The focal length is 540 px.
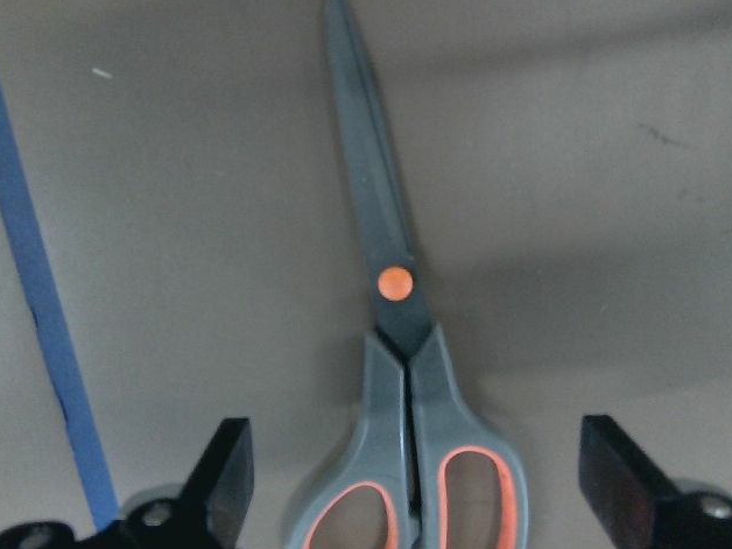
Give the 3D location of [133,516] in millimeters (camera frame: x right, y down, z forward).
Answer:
(-41, 43, 95)

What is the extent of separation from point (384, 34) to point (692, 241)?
0.11 meters

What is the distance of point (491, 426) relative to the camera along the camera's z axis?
0.17m

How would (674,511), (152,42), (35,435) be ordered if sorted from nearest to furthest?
(674,511)
(152,42)
(35,435)

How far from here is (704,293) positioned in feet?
0.54

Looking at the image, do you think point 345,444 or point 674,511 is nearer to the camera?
point 674,511

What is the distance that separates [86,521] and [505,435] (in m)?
0.14

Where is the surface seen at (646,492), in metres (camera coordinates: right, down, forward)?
(0.052, 0.041, 0.100)

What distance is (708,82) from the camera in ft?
0.50

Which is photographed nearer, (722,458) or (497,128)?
(497,128)

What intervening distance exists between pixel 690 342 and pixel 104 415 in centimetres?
18.7

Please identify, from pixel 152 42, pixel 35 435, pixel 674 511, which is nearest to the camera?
pixel 674 511

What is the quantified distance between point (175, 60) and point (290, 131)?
37mm

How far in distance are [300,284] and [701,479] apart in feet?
0.48

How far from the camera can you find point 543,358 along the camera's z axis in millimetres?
169

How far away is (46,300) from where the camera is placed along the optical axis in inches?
6.49

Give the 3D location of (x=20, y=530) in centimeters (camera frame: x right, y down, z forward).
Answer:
(-5.8, 4.3, 9.1)

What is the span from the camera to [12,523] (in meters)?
0.18

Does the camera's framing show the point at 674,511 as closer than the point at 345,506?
Yes

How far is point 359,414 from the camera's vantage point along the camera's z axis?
0.17 m

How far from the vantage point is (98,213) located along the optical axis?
0.16 m

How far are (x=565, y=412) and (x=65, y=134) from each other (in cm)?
17.4

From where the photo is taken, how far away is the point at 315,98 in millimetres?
154
